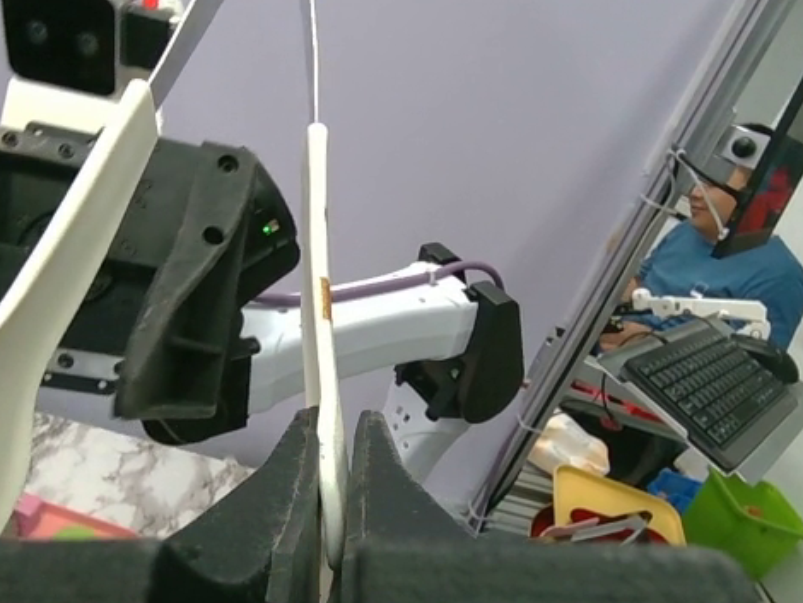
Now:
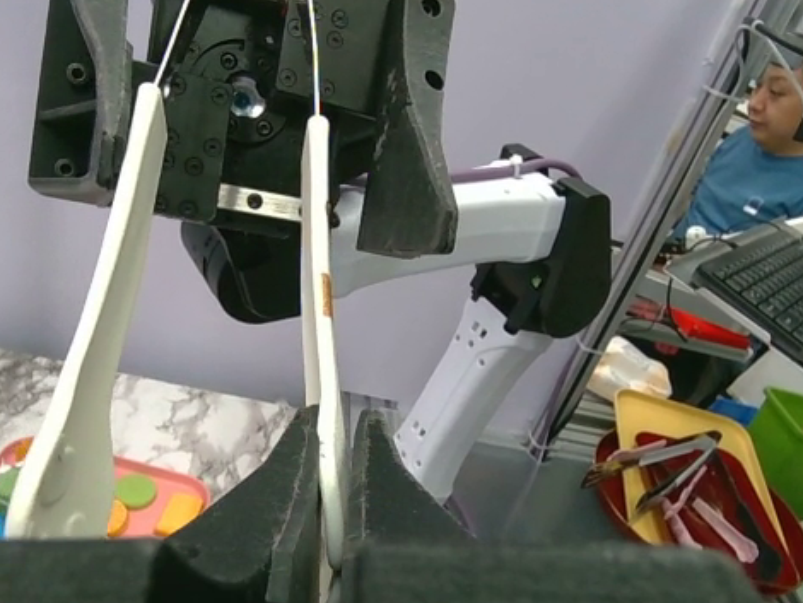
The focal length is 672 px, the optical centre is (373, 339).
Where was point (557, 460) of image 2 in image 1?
[494, 531]
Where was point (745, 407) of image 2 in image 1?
[691, 481]
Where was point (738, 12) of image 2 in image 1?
[671, 134]
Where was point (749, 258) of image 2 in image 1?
[675, 355]
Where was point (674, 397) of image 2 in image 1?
[611, 475]
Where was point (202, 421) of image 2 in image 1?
[149, 474]
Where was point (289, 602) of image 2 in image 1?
on the gripper
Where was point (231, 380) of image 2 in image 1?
hidden
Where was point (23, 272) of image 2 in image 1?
out of view
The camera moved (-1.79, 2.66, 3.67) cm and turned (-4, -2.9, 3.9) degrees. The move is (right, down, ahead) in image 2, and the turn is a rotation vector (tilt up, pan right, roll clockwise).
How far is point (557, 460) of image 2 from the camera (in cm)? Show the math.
Same point in image 1: (494, 531)
Lens distortion: small
With the camera's turn undone = (494, 531) rotated by (4, 2.9, -3.9) degrees = (538, 473)
Disparity in x = 538 - 557 = -19 px
Pixels from centre = 538 - 373 = 165 px
Depth = (focal length · move right - pixels from centre · move ahead) / disparity = (672 · (-1.79) - 165 · 3.67) / (-19) = (-1202.88 - 605.55) / (-19) = -1808.43 / (-19) = 95.2 cm
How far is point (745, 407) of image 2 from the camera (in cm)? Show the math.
Same point in image 1: (691, 481)
Lens distortion: small
With the camera's turn undone = (691, 481) rotated by (4, 2.9, -3.9) degrees = (737, 412)
Disparity in x = 737 - 745 = -8 px, too small to triangulate
Estimated depth ≈ 246.3 cm
